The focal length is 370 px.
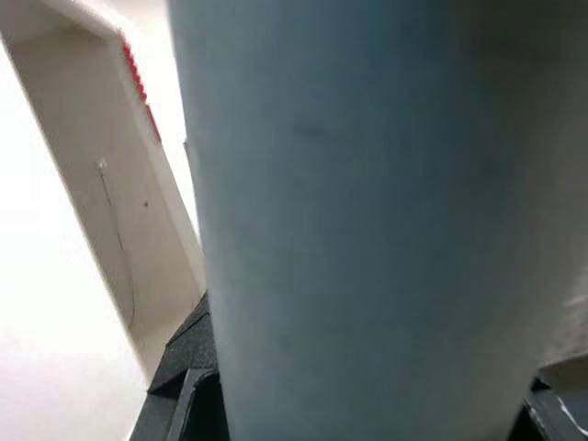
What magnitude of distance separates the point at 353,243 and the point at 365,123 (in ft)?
0.05

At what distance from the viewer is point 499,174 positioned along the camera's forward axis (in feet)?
0.15

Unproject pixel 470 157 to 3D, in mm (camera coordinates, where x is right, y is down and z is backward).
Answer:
(21, -7, -43)

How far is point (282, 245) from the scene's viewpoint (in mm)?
50

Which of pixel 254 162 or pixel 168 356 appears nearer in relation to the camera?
pixel 254 162

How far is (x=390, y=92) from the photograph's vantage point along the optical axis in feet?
0.14

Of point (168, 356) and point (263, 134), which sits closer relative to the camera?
point (263, 134)

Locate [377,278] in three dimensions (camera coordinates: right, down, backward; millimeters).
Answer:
(11, 8, -49)

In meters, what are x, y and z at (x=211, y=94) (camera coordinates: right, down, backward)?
(-0.011, -0.016, -0.049)

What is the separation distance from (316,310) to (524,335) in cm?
3.3

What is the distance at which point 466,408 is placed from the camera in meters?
0.06

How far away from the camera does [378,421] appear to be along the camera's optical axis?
0.187 ft

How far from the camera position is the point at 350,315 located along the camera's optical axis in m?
0.05

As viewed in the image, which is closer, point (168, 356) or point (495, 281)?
point (495, 281)

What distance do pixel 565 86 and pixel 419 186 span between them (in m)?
0.02

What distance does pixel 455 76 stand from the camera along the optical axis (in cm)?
4.0

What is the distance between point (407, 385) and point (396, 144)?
36 mm

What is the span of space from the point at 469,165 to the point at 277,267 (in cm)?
2.8

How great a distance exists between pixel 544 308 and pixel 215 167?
0.05 m

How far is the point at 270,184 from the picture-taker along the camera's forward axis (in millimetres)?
48

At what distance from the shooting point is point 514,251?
0.05m
